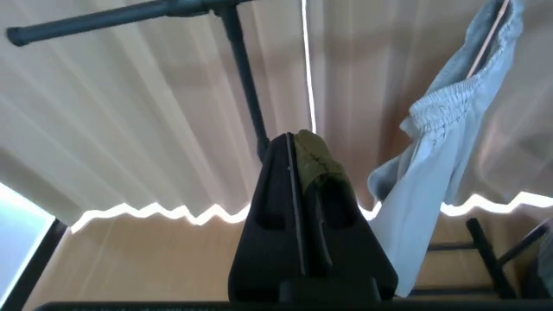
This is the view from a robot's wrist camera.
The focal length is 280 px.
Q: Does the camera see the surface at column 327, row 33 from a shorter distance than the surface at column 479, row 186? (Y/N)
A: Y.
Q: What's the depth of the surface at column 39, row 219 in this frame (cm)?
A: 138.7
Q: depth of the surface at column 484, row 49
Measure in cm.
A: 45.8
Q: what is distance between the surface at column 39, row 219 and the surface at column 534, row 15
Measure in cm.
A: 199.8
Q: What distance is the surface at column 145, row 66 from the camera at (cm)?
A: 76.6
